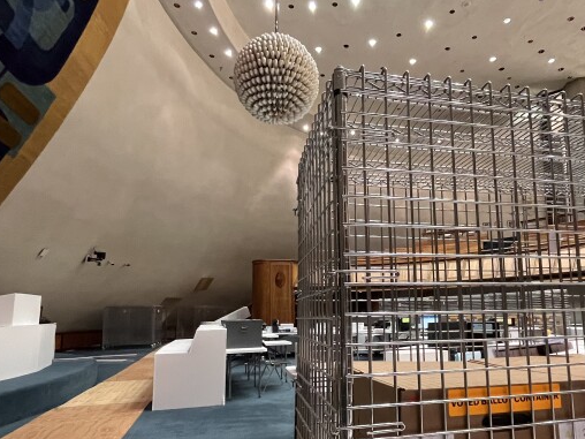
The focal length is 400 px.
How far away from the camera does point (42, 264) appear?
7.83 m

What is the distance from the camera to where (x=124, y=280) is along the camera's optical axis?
10.0 metres

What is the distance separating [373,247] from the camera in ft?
3.41

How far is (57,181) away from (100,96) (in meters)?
1.48

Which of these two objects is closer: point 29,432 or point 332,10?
point 29,432

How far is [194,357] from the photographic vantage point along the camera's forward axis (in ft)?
15.8

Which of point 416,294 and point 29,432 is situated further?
point 29,432

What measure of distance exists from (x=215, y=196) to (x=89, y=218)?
2.78m

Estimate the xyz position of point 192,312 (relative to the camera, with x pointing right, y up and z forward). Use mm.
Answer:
(-3021, -3042, 12852)

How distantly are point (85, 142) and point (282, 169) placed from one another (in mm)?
4568

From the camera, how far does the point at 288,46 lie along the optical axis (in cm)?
282

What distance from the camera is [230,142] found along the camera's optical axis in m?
9.14

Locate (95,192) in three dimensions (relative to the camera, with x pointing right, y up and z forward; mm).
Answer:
(-3286, 366, 7483)

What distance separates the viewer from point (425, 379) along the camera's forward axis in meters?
0.72

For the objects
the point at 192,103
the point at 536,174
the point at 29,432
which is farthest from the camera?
the point at 192,103

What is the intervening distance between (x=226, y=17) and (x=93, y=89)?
2355 mm

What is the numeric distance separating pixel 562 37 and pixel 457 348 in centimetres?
874

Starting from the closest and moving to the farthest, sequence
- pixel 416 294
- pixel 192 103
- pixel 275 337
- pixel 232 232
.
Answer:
pixel 416 294
pixel 275 337
pixel 192 103
pixel 232 232

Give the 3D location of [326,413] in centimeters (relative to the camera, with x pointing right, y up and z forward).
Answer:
(7, -37, 72)

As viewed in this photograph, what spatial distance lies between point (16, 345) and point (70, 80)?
136 inches

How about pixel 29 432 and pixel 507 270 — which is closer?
pixel 507 270

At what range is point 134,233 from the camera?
896cm

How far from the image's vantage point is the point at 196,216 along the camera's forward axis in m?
9.82
